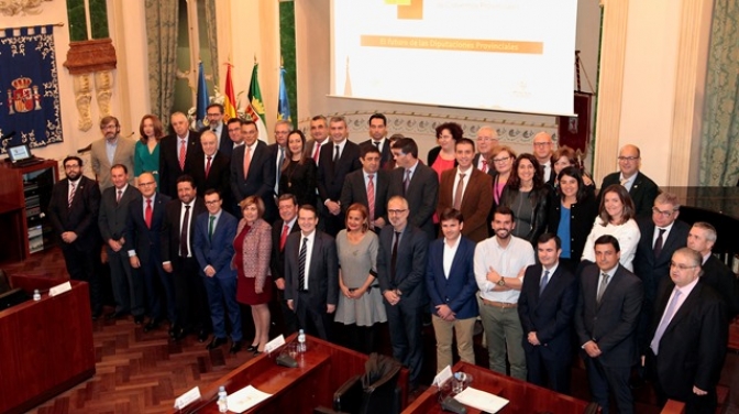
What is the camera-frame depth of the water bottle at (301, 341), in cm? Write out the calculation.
Opposite edges: (301, 328), (301, 352)
Real size parallel to the image plane ≈ 16.1 cm
Apparent size = 352 - 328 = 24 px
Focal length ≈ 860 px
Distance from the camera = focal length × real size / apparent size = 860 × 16.1 / 24 = 576.9 cm
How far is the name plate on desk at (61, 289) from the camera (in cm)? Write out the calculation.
Opposite edges: (48, 294), (71, 285)
Real size parallel to the image plane ≈ 18.9 cm
Apparent size = √((71 - 48)² + (294 - 285)²) = 25 px
Distance from the camera = focal length × real size / apparent size = 860 × 18.9 / 25 = 650.2 cm
